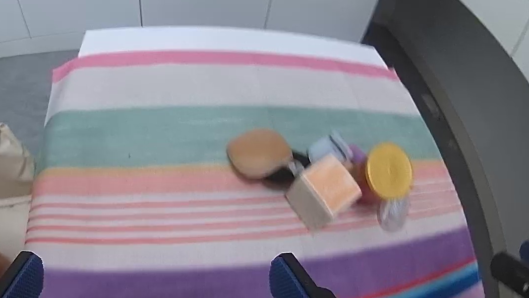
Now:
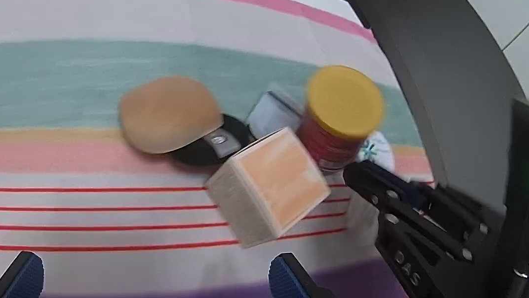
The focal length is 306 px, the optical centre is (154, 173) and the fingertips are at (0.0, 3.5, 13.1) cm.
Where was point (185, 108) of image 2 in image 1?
[269, 149]
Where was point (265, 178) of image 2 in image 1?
[320, 184]
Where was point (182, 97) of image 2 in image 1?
[266, 142]
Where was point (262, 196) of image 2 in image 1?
[320, 195]
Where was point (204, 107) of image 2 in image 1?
[280, 147]
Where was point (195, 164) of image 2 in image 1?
[278, 182]
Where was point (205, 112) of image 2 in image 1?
[281, 150]
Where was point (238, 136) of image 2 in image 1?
[302, 161]
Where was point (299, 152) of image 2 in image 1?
[339, 167]
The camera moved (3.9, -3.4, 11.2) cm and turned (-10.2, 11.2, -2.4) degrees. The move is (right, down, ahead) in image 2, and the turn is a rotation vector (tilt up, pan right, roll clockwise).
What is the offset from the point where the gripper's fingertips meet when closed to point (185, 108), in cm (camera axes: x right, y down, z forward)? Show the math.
Same point in image 1: (269, 149)
Lens distortion: too large to triangulate
Depth: about 18.7 cm
Right of the camera = (x - centre x) * depth / focal length = (185 - 154) * 18.7 / 306 = 1.9 cm
Down from the camera = (y - centre y) * depth / focal length = (108 - 173) * 18.7 / 306 = -4.0 cm
From the fingertips = (right, down, depth) - fingertips = (1.9, -4.0, 18.7) - (0.0, 3.5, 13.1) = (1.9, -7.5, 5.6) cm
Would the fingertips close on that exact spot? no
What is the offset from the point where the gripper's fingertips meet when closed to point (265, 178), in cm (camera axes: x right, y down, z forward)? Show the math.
Same point in image 1: (320, 184)
Lens distortion: significant, but it mostly cancels in the depth
Corrected for the turn = (320, 184) rotated by (10.2, -11.2, 2.4) degrees = (251, 136)
Parallax in y = 136 - 178 = -42 px
Pixels from centre = 136 - 173 = -37 px
Depth = (focal length * move down - pixels from centre * move ahead) / parallax = (306 * (-3.4) - (-37) * 11.2) / (-42) = (-1040.4 - (-414.4)) / (-42) = -626 / (-42) = 14.9 cm
Right of the camera: about 5.7 cm
Down from the camera: about 0.3 cm
From the fingertips = (right, down, depth) - fingertips = (5.7, 0.3, 14.9) - (0.0, 3.5, 13.1) = (5.7, -3.2, 1.8) cm
Would the fingertips close on that exact spot? no
